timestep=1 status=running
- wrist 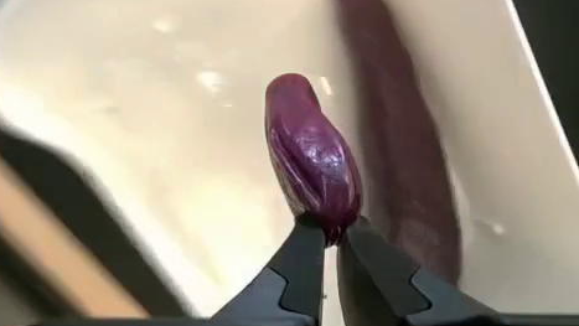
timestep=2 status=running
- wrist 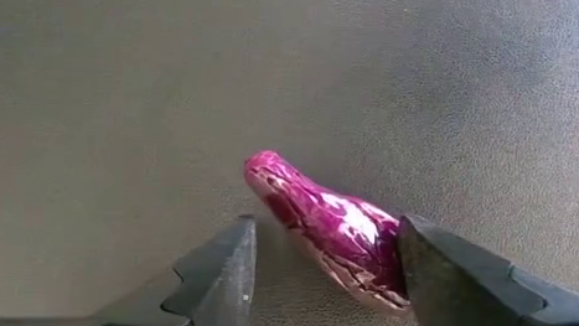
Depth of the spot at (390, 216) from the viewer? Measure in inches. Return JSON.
{"result_in": 4.4}
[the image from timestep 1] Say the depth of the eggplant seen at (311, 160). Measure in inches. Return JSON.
{"result_in": 4.0}
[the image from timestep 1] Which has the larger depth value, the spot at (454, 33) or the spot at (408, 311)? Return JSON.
{"result": "spot at (454, 33)"}
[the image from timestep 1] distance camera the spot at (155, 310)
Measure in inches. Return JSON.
{"result_in": 8.3}
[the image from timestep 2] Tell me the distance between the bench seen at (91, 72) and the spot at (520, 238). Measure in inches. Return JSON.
{"result_in": 5.5}
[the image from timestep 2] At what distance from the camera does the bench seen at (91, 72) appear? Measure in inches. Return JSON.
{"result_in": 5.1}
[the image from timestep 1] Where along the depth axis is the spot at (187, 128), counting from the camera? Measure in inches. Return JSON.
{"result_in": 7.7}
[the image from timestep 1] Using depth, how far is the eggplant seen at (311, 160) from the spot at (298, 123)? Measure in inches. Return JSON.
{"result_in": 0.5}
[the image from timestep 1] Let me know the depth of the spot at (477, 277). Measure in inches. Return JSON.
{"result_in": 8.9}
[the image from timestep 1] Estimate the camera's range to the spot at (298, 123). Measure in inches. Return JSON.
{"result_in": 4.2}
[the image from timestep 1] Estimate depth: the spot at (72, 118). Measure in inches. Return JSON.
{"result_in": 7.5}
